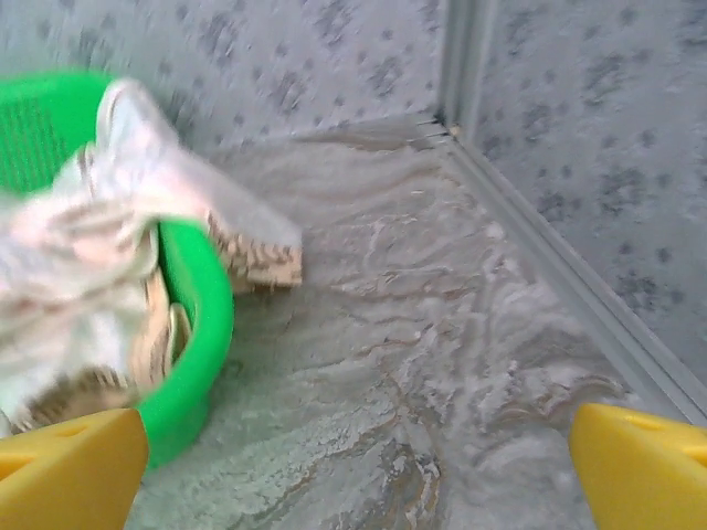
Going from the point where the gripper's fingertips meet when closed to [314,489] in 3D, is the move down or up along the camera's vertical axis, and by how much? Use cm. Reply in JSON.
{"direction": "down", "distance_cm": 8.3}

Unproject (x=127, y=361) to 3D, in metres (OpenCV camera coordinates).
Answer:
(-0.119, 0.050, 0.224)

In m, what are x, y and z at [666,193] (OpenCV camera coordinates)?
(0.220, -0.051, 0.301)

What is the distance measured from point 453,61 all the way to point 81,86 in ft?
1.23

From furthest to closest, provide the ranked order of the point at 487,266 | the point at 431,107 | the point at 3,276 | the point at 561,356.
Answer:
the point at 431,107, the point at 487,266, the point at 561,356, the point at 3,276

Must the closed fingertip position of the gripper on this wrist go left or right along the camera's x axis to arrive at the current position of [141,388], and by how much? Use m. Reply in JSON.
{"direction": "left", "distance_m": 0.106}

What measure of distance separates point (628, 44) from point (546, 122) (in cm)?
10.2

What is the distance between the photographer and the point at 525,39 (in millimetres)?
401

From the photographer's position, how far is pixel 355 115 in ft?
1.67

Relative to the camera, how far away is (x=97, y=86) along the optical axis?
36.2cm

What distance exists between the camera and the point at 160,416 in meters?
0.16

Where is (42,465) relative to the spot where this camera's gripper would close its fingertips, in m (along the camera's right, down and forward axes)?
(-0.051, -0.004, -0.025)

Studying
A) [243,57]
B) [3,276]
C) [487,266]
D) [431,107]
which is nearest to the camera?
[3,276]

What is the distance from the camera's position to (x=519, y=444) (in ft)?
0.78

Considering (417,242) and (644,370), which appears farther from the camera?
(417,242)

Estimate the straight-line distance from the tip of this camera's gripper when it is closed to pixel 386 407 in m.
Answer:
0.17

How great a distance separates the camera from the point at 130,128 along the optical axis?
0.29m

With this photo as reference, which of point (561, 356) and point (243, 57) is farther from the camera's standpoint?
point (243, 57)

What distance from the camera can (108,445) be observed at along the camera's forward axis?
82 millimetres

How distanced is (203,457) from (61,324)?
0.366 feet

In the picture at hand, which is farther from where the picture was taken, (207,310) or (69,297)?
(69,297)

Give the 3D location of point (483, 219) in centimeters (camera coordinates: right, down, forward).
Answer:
(11.0, -4.0, 36.8)

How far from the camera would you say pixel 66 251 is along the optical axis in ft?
0.84

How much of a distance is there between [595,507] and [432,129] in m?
0.46

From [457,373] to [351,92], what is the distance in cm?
35.2

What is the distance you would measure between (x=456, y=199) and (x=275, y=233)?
175 mm

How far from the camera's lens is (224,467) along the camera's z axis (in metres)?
0.23
